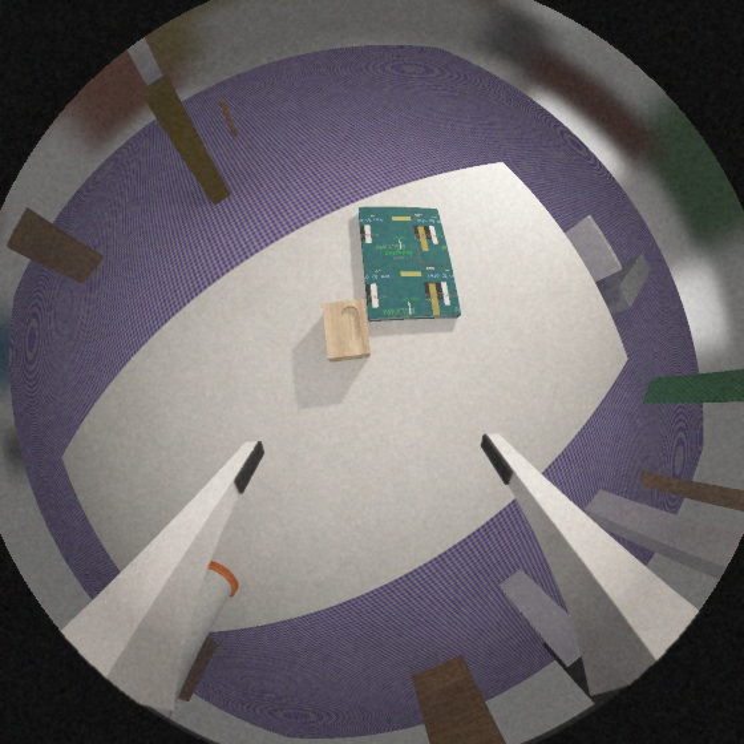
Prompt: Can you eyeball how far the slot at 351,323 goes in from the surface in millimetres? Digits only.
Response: 6

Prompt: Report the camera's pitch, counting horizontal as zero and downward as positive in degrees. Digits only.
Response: 84

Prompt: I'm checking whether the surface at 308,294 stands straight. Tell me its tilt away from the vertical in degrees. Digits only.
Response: 90

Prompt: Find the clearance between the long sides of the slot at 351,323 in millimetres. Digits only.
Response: 23

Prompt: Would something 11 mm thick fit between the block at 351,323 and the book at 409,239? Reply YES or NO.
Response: NO

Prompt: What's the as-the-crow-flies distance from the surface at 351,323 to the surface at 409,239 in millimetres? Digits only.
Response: 181

